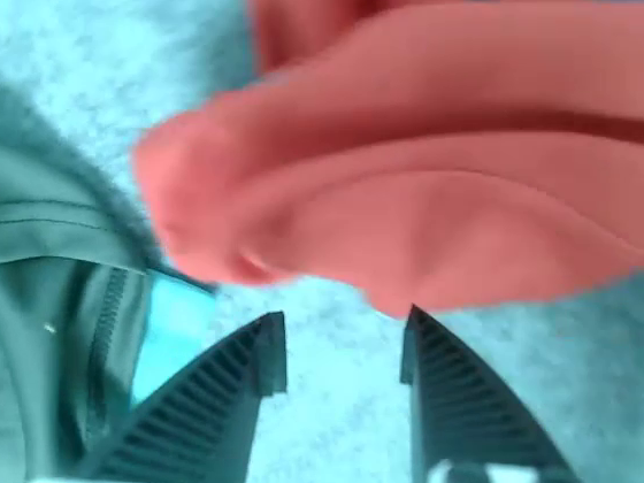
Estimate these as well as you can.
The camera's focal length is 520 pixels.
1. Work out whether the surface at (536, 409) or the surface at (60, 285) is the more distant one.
The surface at (536, 409).
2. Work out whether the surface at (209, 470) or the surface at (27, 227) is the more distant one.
The surface at (27, 227).
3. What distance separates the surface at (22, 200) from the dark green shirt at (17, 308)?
34 mm.
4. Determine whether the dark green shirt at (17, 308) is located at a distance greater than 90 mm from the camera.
Yes.
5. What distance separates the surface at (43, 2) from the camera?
157 mm.
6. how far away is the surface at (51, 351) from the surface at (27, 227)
40 mm.
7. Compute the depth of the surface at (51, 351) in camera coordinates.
164 mm.
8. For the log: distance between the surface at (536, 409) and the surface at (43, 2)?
233 mm.
